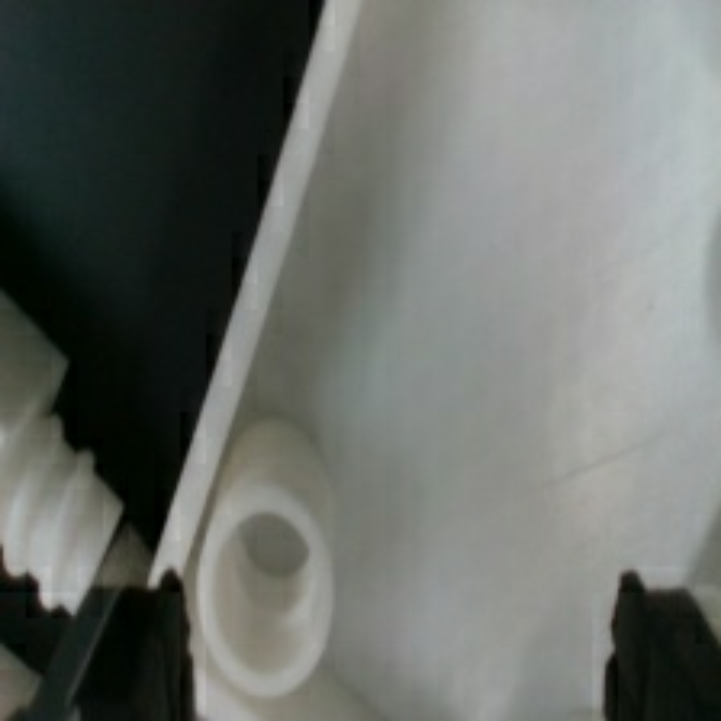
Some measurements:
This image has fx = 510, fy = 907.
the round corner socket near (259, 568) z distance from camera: 14.8cm
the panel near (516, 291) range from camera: 14.7cm
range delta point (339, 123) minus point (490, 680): -3.0cm
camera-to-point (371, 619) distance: 15.8cm
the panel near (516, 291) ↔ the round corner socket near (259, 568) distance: 8.7cm
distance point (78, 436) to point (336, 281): 7.9cm
